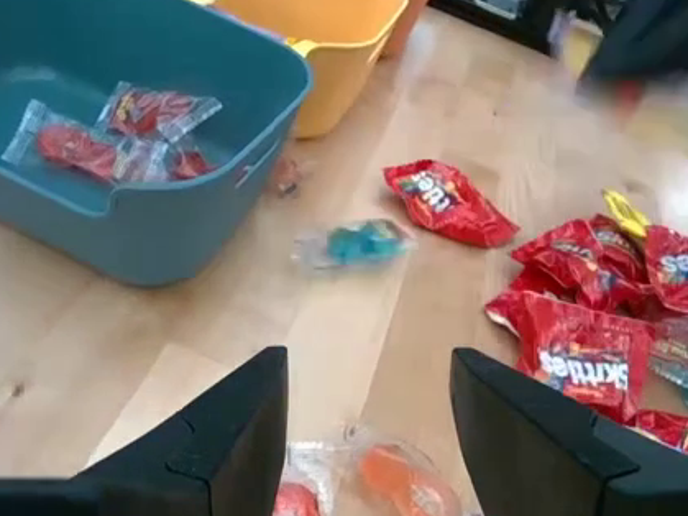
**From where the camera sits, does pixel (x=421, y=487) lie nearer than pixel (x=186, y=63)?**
Yes.

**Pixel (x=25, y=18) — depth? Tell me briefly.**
31cm from the camera.

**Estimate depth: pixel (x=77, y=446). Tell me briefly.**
Looks like 20cm.

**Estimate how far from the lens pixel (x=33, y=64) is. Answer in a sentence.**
I'd say 33cm.

